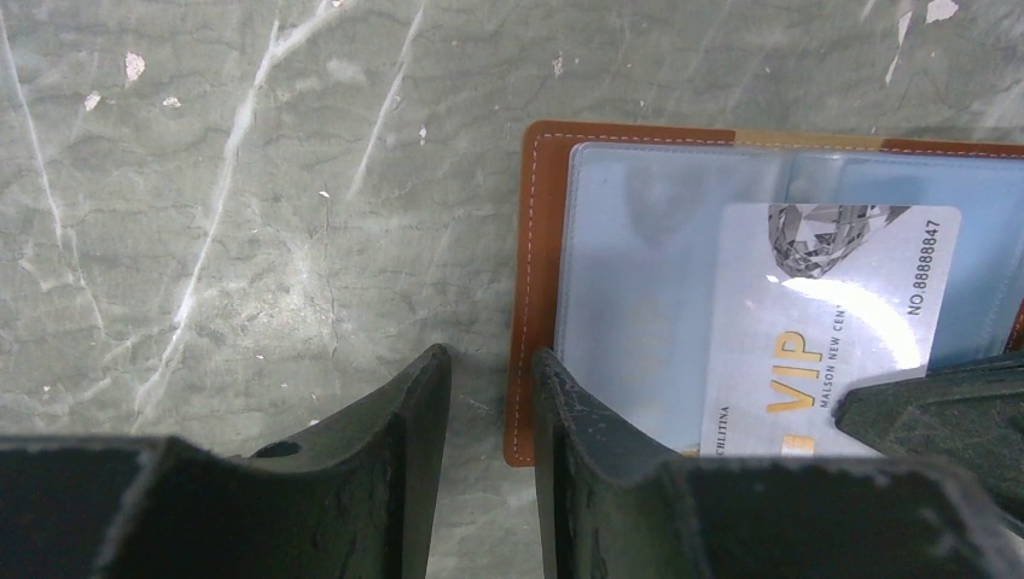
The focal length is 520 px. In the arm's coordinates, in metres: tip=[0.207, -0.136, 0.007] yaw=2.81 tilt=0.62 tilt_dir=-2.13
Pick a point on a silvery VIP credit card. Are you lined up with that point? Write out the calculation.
Silvery VIP credit card: at (833, 270)
Going straight down, the gripper lands at: (487, 347)
Gap right in the image ≈ 0.090 m
Gap up in the image ≈ 0.027 m
Image right, in the arm's axes = (cos(yaw), sin(yaw)) = (cos(2.81), sin(2.81)) = (-0.946, 0.326)
Image up, in the arm's axes = (-sin(yaw), cos(yaw)) = (-0.326, -0.946)
Move = gap right × image right + gap up × image up = 0.090 × (-0.946, 0.326) + 0.027 × (-0.326, -0.946) = (-0.094, 0.004) m
Target = tip + move = (0.207, -0.136) + (-0.094, 0.004) = (0.113, -0.132) m
Length of the move = √((-0.094)² + 0.004²) = 0.094 m
Lined up (within 0.02 m)? 0.094 ≥ 0.02, so no
